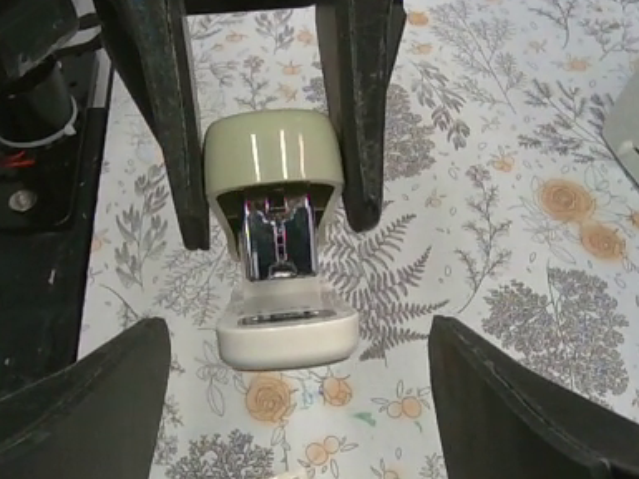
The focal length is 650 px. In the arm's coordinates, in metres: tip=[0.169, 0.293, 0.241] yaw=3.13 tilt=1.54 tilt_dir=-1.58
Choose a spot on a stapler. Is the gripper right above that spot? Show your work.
Stapler: pixel (271, 161)
Spot straight below the gripper: (298, 331)
Offset right in the image ≈ -0.004 m
Offset up in the image ≈ 0.011 m
Image right, in the arm's axes = (cos(yaw), sin(yaw)) = (cos(3.13), sin(3.13)) = (-1.000, 0.012)
Image up, in the arm's axes = (-sin(yaw), cos(yaw)) = (-0.012, -1.000)
Move = offset right * image right + offset up * image up = -0.004 * (-1.000, 0.012) + 0.011 * (-0.012, -1.000) = (0.004, -0.011) m
Goal = tip + move = (0.169, 0.293) + (0.004, -0.011) = (0.173, 0.282) m
Length of the move = sqrt(0.004^2 + (-0.011)^2) = 0.012 m
Lined up (within 0.02 m)? 0.012 < 0.02, so yes
